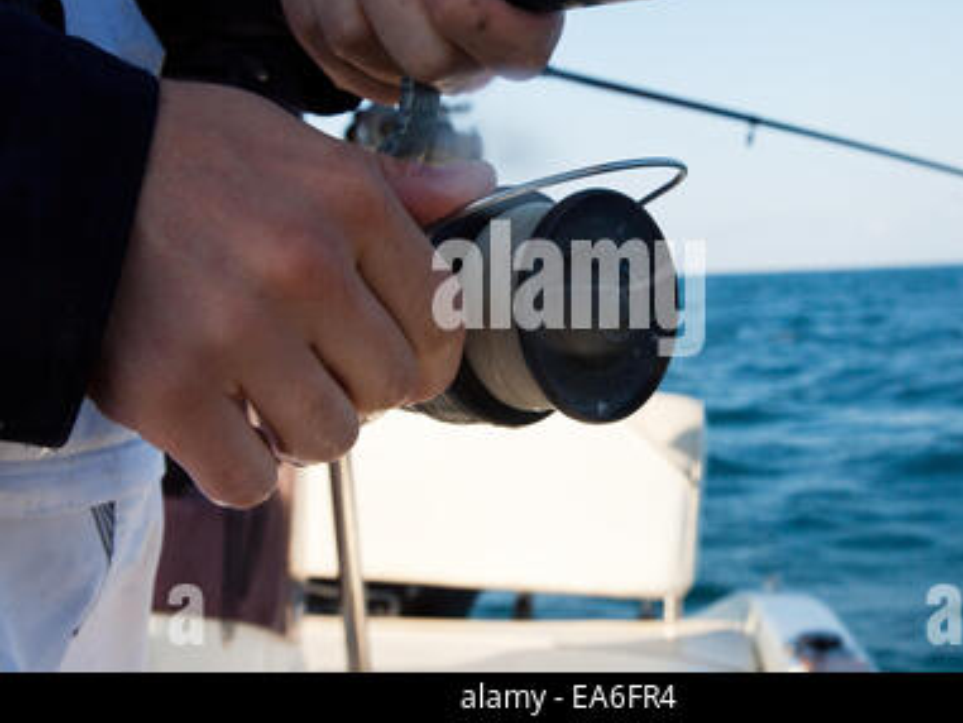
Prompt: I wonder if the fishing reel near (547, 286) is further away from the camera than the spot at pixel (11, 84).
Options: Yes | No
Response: Yes

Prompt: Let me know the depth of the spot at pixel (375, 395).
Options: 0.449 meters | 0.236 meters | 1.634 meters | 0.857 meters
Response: 0.449 meters

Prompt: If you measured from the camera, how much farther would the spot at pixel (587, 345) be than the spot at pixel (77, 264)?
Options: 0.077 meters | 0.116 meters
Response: 0.077 meters

